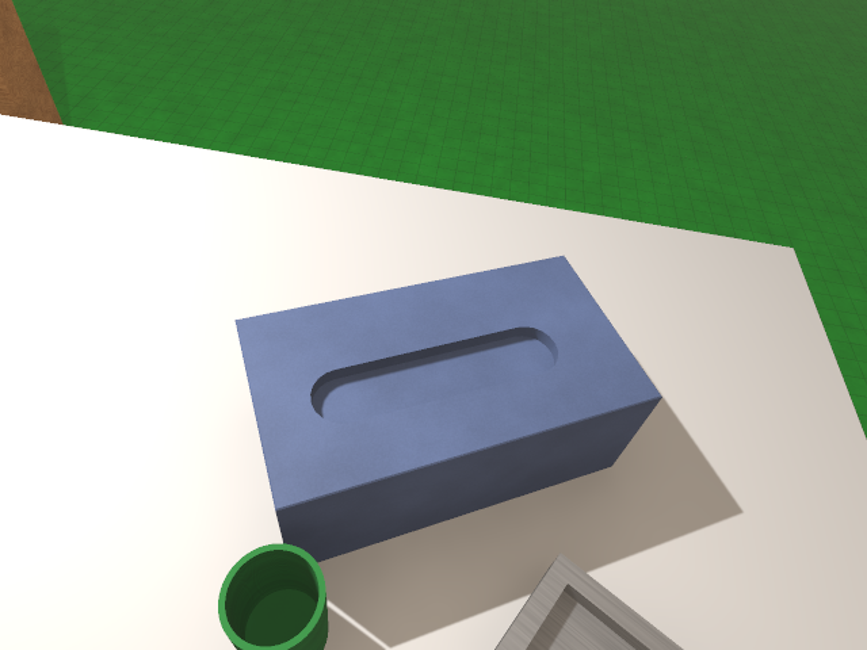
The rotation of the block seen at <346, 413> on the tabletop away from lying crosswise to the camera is 20 deg.
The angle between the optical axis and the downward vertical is 40 deg.
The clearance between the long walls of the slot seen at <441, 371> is 24 millimetres.
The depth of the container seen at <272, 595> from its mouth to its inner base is 42 millimetres.
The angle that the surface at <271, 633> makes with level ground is 0 deg.
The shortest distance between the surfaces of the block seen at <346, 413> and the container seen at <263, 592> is 5 millimetres.
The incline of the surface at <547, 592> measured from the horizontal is 0 deg.
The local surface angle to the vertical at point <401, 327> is 90 deg.
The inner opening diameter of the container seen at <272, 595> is 28 millimetres.
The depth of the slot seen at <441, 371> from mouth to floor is 6 millimetres.
